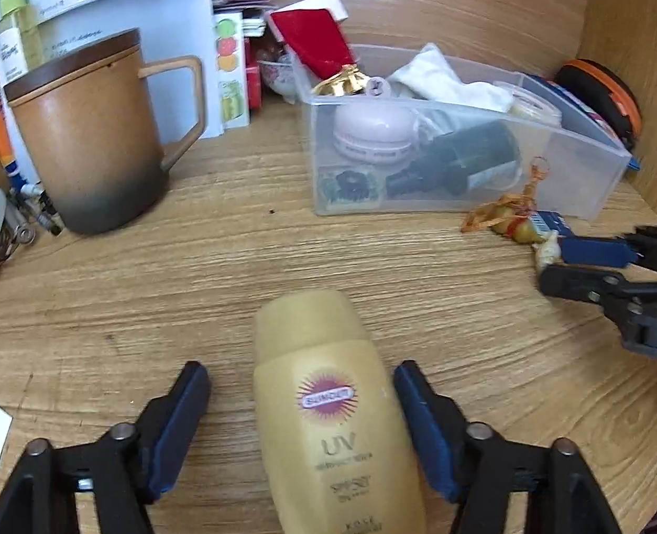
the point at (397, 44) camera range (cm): 32.8
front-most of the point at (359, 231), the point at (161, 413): point at (161, 413)
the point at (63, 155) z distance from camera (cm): 11.8
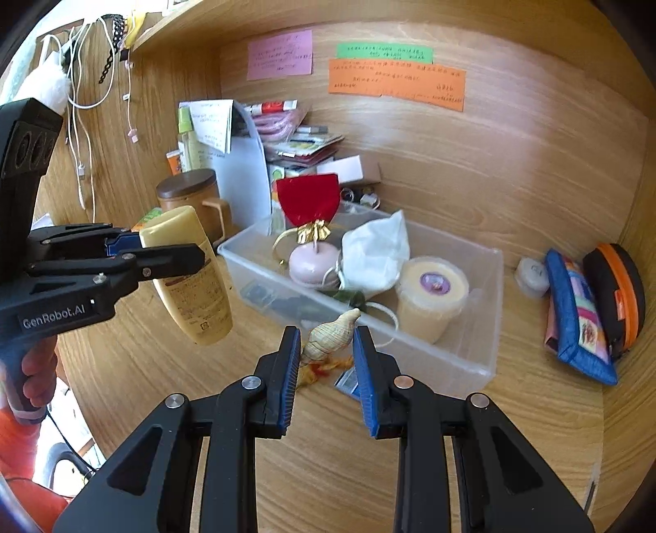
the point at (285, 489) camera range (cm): 13.1
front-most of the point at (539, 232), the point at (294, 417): point at (294, 417)
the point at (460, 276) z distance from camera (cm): 20.9
